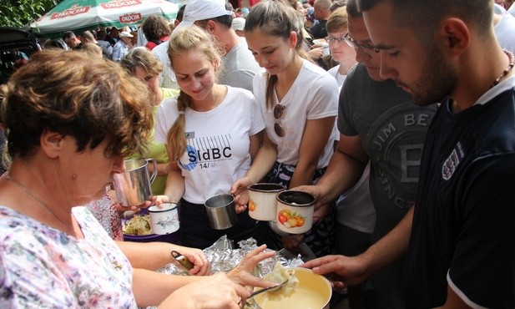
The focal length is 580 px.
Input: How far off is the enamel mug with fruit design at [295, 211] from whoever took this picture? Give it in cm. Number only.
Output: 137.7
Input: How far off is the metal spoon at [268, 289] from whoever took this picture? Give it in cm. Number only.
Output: 121.8
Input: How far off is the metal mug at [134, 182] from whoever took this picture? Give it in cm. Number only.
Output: 164.6
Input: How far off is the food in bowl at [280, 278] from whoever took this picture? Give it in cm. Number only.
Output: 124.6
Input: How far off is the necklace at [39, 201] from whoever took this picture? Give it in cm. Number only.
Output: 100.3
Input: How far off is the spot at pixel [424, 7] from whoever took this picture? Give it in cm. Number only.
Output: 97.0
